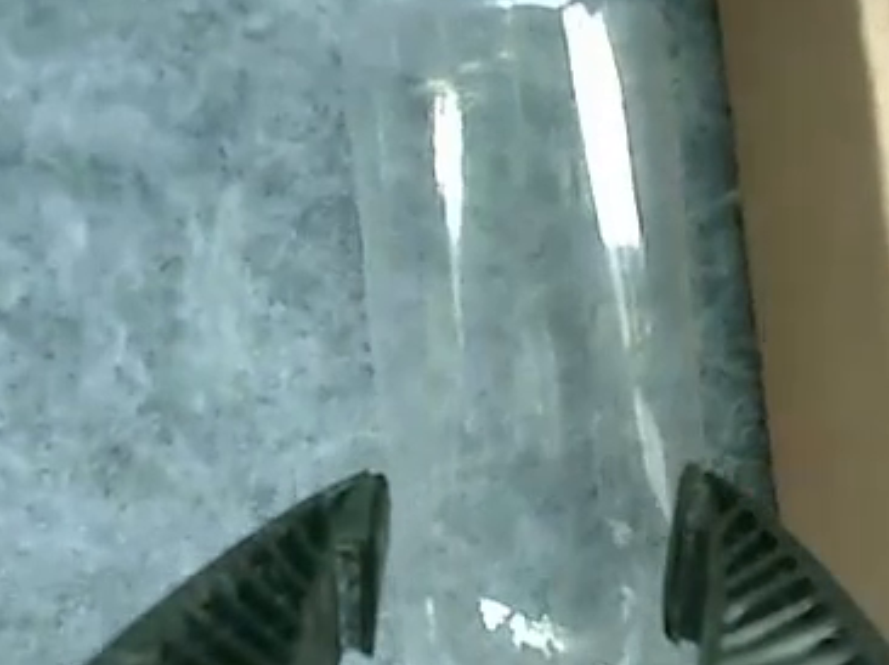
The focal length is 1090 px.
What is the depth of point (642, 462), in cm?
16.6
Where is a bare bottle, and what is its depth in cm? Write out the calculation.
Position in the image: (525, 258)
Opposite edges: (383, 450), (703, 430)
Apparent size = sqrt((703 - 383)^2 + (450 - 430)^2) = 321 px
True size ≈ 5.0 cm
Depth = focal length * true size / apparent size = 1090 * 5.0 / 321 = 17.0 cm
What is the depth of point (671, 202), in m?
0.170
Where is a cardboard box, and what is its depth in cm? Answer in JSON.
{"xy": [841, 207], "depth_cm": 14.1}
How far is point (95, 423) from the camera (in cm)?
15.0
